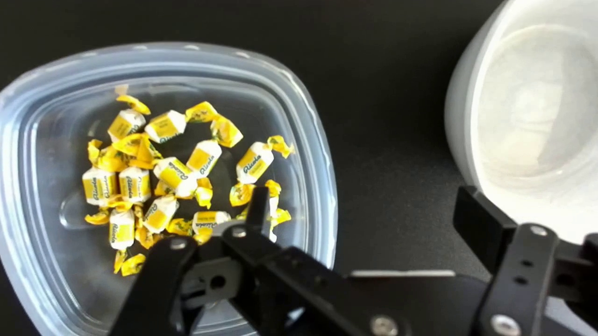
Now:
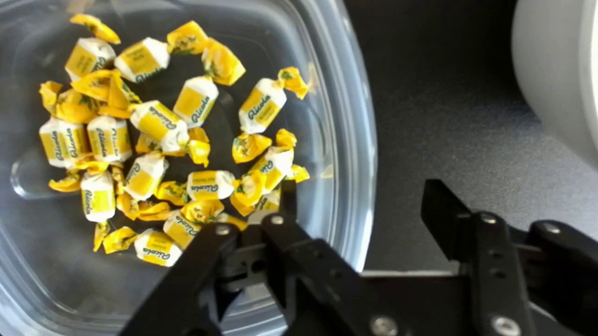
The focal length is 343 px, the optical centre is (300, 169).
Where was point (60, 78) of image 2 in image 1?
[102, 137]
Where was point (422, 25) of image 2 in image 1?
[379, 105]
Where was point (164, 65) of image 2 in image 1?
[182, 131]
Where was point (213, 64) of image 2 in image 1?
[219, 131]
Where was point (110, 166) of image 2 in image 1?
[133, 205]
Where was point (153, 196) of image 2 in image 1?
[165, 230]
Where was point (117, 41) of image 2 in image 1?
[148, 112]
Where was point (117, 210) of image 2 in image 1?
[135, 240]
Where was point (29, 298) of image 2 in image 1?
[65, 309]
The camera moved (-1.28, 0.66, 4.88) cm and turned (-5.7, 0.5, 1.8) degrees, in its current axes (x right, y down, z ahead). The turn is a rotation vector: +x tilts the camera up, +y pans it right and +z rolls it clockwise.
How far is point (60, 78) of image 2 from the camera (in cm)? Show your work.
Same point in image 1: (102, 137)
Lens distortion: small
Without the rotation = (102, 137) rotated by (5.7, -0.5, -1.8) degrees = (94, 108)
Parallax in x = 94 - 60 = 34 px
Pixels from centre = 94 - 300 = -206 px
Depth = (focal length · move right - pixels from centre · move ahead) / parallax = (343 · (-1.28) - (-206) · 4.88) / 34 = (-439.04 - (-1005.28)) / 34 = 566.24 / 34 = 16.7 cm
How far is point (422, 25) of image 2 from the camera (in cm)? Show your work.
Same point in image 1: (379, 105)
Lens distortion: small
Without the rotation = (379, 105) rotated by (5.7, -0.5, -1.8) degrees = (375, 67)
Parallax in x = 375 - 422 = -47 px
Pixels from centre = 375 - 300 = 75 px
Depth = (focal length · move right - pixels from centre · move ahead) / parallax = (343 · (-1.28) - 75 · 4.88) / (-47) = (-439.04 - 366) / (-47) = -805.04 / (-47) = 17.1 cm
